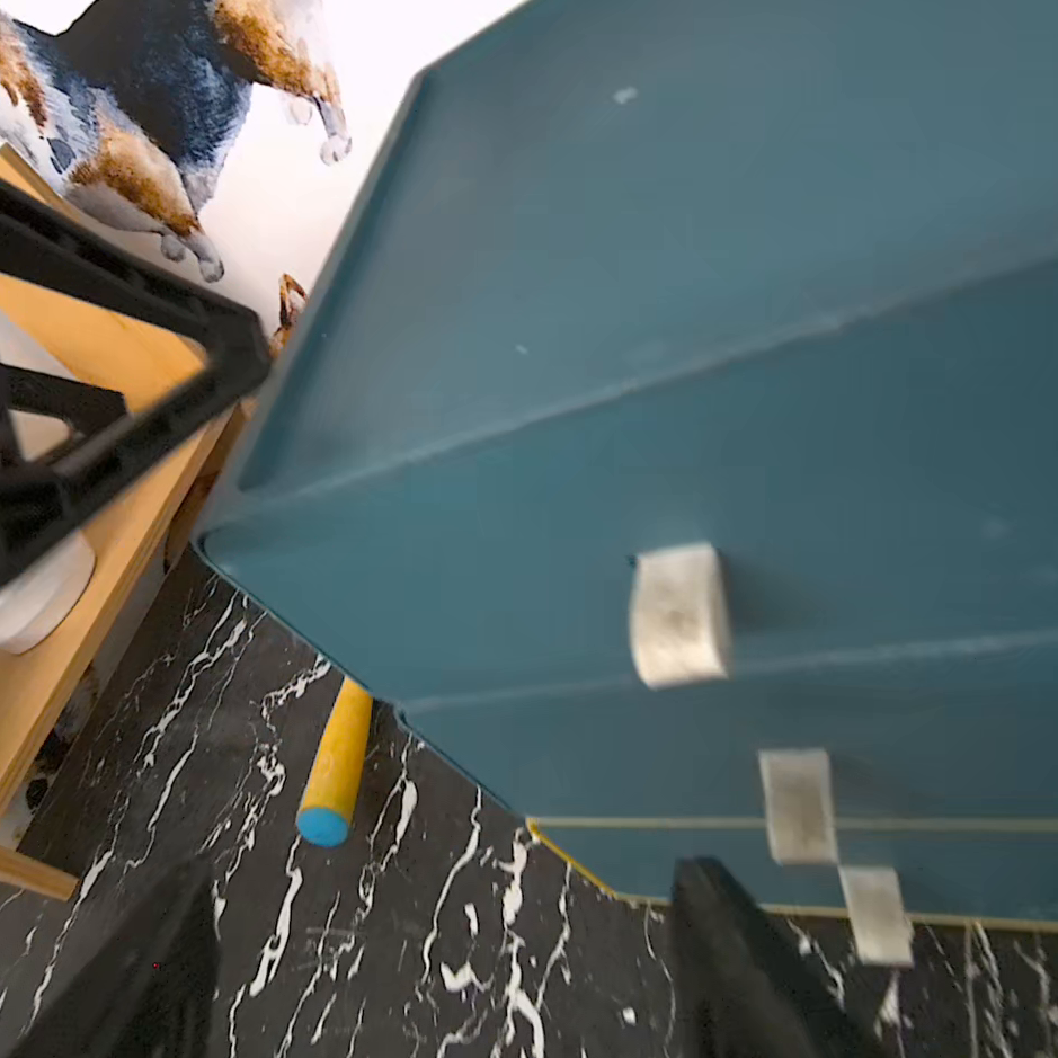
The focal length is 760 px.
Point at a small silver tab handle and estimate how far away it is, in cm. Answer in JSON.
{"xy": [681, 616], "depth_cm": 12.2}
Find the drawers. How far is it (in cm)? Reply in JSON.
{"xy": [917, 506], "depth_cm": 11.3}
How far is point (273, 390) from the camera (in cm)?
18.2
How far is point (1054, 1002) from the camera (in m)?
0.209
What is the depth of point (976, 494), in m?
0.109
